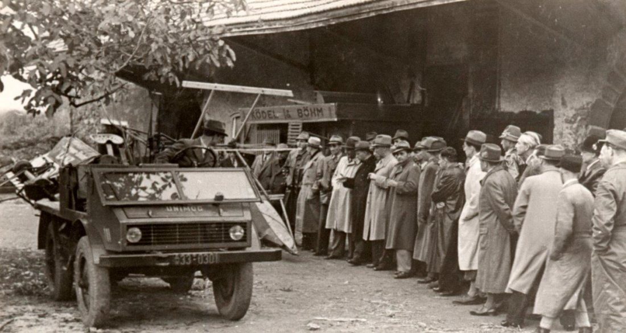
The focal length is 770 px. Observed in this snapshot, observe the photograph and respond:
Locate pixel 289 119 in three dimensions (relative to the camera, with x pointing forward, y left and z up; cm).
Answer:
(1442, 44, 88)

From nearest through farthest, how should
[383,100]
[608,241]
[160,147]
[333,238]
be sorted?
[608,241]
[160,147]
[333,238]
[383,100]

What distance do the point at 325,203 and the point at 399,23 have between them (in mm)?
3765

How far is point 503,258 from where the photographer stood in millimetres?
7996

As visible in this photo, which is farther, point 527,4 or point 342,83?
point 342,83

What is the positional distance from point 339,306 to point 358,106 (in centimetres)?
545

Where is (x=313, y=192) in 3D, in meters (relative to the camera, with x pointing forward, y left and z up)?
(12.70, -0.01, -0.43)

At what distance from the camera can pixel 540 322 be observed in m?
7.03

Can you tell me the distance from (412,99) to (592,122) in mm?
4005

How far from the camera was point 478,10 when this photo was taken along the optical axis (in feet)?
41.0

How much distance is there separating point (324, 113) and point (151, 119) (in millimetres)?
4213

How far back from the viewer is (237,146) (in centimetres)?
1447

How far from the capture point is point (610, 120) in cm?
1091

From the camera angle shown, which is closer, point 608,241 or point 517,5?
point 608,241

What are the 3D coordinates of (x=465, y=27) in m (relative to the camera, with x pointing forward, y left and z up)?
(12.79, -2.55, 2.33)

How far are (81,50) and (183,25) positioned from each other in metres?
1.53

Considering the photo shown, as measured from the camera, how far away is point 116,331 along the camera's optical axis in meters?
7.32

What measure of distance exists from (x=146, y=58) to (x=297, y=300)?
3324 millimetres

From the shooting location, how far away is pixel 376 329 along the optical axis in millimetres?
7492

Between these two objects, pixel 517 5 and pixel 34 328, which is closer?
pixel 34 328

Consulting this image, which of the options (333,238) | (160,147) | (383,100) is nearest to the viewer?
(160,147)

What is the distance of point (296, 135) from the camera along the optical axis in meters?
14.5

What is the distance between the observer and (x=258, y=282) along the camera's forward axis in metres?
10.1
